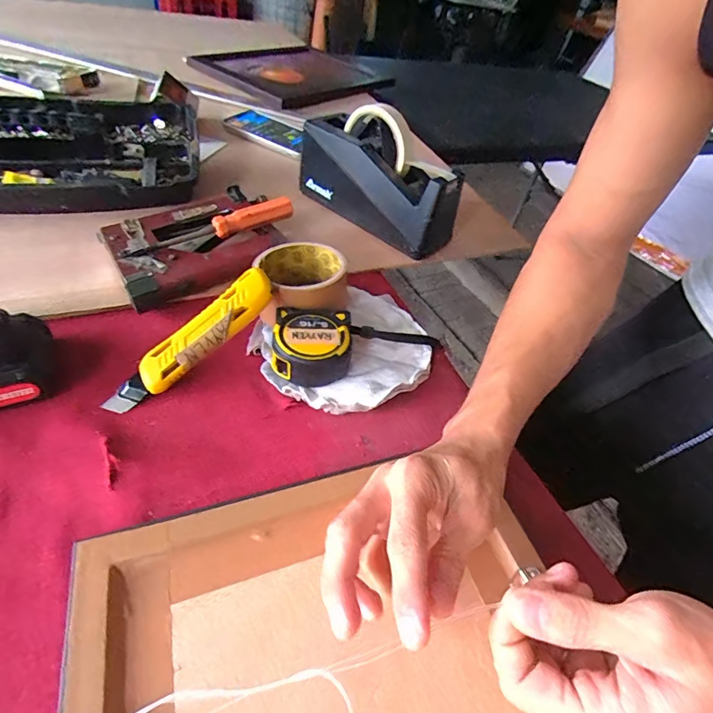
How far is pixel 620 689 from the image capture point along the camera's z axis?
16.6 centimetres

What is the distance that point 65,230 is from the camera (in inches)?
18.51

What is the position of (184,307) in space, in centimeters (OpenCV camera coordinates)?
(-17.1, -4.9, 42.4)

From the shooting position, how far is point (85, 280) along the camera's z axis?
0.41 m

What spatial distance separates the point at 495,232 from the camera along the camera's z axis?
1.92m

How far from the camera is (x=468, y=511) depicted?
23.0cm

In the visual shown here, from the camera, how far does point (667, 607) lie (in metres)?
0.17

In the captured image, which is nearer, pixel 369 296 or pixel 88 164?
pixel 369 296

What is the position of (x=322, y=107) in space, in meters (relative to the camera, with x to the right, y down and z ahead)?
(-0.066, -0.480, 0.823)

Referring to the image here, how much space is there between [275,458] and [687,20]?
13.32 inches

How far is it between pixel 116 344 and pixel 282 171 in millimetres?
379

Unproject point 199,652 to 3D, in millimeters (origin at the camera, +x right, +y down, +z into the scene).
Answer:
(-83, 157, 225)

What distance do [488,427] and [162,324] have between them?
12.17 inches

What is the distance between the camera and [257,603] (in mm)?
244

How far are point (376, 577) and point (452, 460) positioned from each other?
0.265 ft

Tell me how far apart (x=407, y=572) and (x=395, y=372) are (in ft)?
0.66

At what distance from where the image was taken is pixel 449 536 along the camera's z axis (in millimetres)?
223

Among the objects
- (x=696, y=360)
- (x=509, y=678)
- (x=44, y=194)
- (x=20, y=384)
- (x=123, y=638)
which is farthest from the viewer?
(x=44, y=194)

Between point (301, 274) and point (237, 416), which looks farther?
point (301, 274)

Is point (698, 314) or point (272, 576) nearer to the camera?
point (272, 576)

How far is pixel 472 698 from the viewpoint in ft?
0.74

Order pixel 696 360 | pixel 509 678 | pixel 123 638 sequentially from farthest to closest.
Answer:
pixel 696 360, pixel 123 638, pixel 509 678

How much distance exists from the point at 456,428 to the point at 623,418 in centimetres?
26.6
